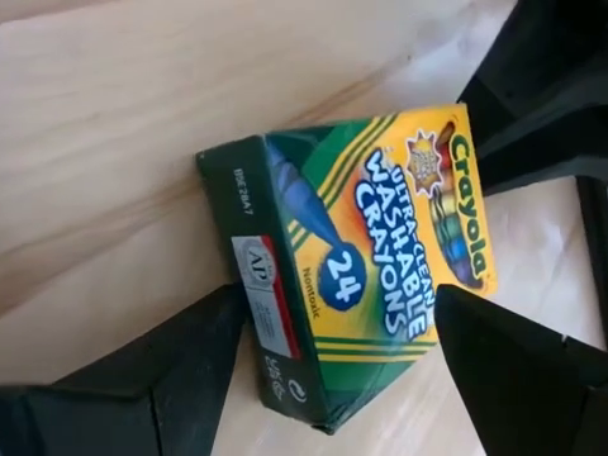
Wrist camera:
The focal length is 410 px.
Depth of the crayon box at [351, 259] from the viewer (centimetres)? It's 10.1 centimetres away.
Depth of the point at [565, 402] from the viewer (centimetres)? Looks like 6.2 centimetres.
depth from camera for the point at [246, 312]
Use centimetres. Approximately 11.1 centimetres.
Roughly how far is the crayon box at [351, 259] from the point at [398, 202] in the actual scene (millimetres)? About 24 millimetres.
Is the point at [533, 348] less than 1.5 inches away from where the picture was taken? No
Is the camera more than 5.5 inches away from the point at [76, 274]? No
